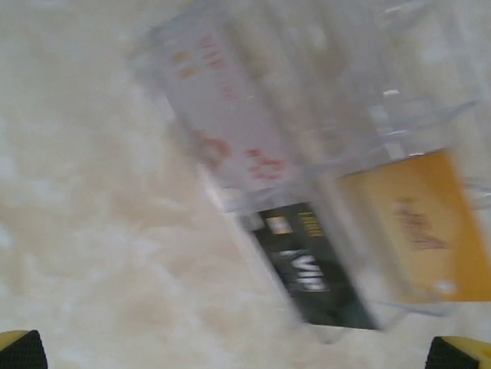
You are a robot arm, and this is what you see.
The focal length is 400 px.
A vertical partition drawn in the image halfway between the orange-gold card seen at [416, 203] and the black card seen at [295, 245] splits the picture in two. Which part holds the orange-gold card seen at [416, 203]: right or left?
right
Suppose wrapping paper unrolled sideways across the frame reached the black card seen at [295, 245] first and the orange-gold card seen at [416, 203] second. Which edge, right or left, did it start at?
left
